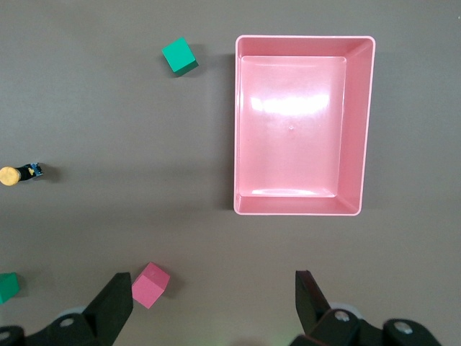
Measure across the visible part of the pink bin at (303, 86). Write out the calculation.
Physical size: about 32.5 cm
Edges: (303, 214), (305, 36)
Size in pixels = sqrt((305 - 303)^2 + (214 - 36)^2) = 178 px
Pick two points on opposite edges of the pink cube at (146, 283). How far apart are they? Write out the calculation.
Physical size: about 6.1 cm
Edges: (138, 277), (161, 294)
Size in pixels = sqrt((161 - 138)^2 + (294 - 277)^2) = 29 px
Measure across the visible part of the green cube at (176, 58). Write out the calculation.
Physical size: about 5.0 cm
Edges: (168, 63), (191, 50)
Size in pixels = sqrt((191 - 168)^2 + (63 - 50)^2) = 26 px
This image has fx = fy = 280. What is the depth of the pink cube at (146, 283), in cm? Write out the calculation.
Distance = focal length * physical size / size in pixels = 280 * 6.1 / 29 = 58.9 cm
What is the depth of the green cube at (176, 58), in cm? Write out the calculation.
Distance = focal length * physical size / size in pixels = 280 * 5.0 / 26 = 53.8 cm
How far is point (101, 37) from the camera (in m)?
0.57
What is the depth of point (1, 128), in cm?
61.1
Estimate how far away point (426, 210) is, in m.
0.62
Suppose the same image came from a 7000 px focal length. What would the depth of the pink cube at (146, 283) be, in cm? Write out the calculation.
Distance = focal length * physical size / size in pixels = 7000 * 6.1 / 29 = 1472.4 cm
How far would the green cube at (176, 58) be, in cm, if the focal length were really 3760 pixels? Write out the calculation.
Distance = focal length * physical size / size in pixels = 3760 * 5.0 / 26 = 723.1 cm
